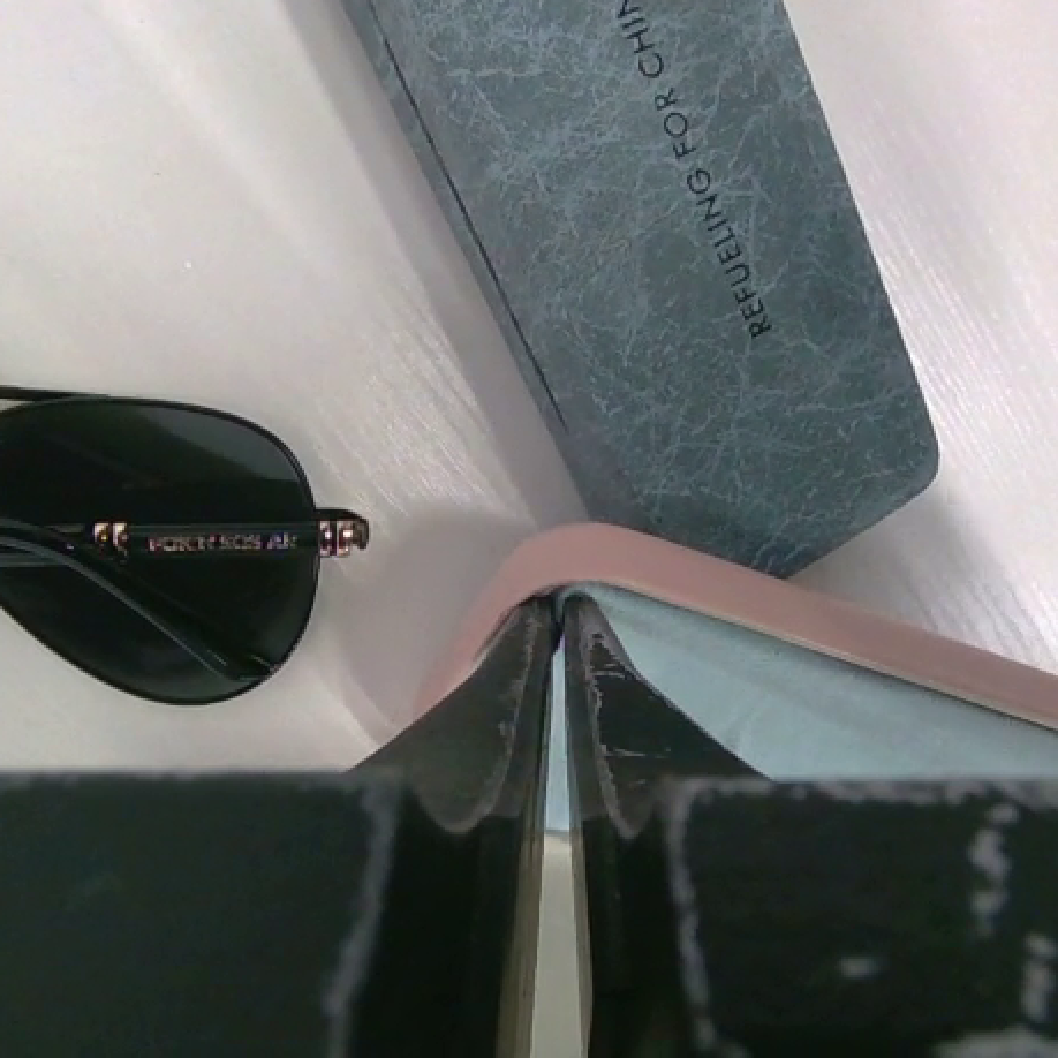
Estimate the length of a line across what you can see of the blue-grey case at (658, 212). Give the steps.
Real span ≈ 7.1 cm
Edges: (486, 295), (829, 131)
Span in pixels = √((829 − 486)² + (295 − 131)²) = 380 px
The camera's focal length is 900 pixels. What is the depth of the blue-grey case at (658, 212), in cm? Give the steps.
Distance from the camera = focal length × real span / span in pixels = 900 × 7.1 / 380 = 16.8 cm
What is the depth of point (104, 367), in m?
0.161
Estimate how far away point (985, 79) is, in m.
0.219
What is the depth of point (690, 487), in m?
0.164
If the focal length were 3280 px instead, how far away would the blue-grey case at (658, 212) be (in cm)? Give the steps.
Distance from the camera = focal length × real span / span in pixels = 3280 × 7.1 / 380 = 61.3 cm
